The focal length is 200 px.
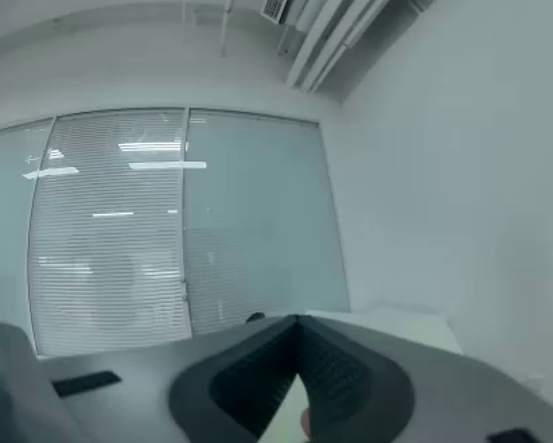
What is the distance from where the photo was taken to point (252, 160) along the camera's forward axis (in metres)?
1.367

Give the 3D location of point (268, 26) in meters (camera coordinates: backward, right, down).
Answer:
(-1.793, -0.157, -2.246)

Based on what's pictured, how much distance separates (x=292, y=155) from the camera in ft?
4.815

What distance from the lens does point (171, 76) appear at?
1329 mm

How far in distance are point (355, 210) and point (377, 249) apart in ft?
1.138

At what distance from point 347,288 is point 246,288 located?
0.704m

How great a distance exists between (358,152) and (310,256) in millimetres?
956

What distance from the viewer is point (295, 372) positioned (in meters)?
0.101

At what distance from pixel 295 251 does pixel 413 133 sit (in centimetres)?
107.3

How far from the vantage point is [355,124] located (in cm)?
156.6

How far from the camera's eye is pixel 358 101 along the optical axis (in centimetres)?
151.4

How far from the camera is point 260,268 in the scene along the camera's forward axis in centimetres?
122.2

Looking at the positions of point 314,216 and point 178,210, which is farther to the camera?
point 314,216

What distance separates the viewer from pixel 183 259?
3.627 feet

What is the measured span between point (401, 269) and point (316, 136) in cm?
121.4

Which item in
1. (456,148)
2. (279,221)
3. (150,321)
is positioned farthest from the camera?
(279,221)

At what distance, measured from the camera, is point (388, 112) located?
1210mm

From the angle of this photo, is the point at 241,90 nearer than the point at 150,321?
No

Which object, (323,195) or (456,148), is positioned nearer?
(456,148)

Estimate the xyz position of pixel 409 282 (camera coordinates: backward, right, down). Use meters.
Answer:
(-1.084, 0.822, 0.389)

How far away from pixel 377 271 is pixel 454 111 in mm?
1158

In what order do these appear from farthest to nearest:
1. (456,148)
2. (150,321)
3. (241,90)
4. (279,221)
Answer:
(241,90)
(279,221)
(150,321)
(456,148)

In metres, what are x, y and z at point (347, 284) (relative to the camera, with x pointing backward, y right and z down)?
(-1.355, 0.499, 0.455)
